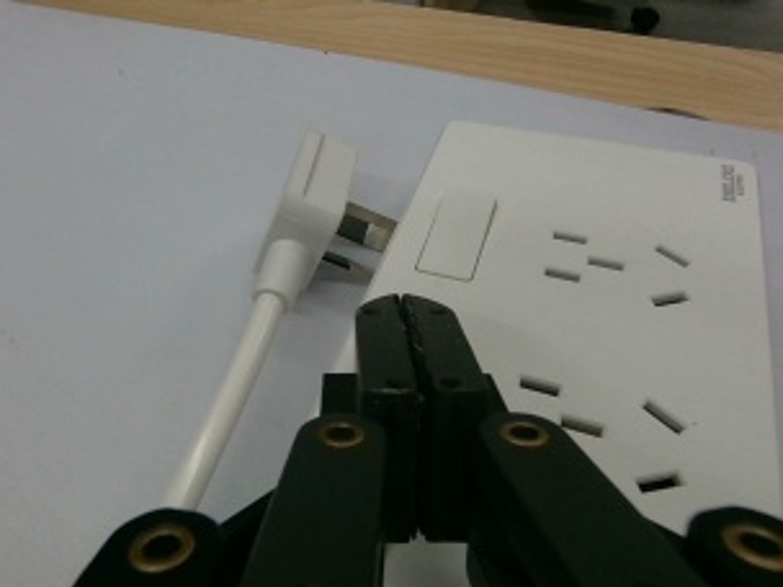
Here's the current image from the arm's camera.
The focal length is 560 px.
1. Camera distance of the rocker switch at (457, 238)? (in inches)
5.5
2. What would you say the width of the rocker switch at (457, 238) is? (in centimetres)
1.4
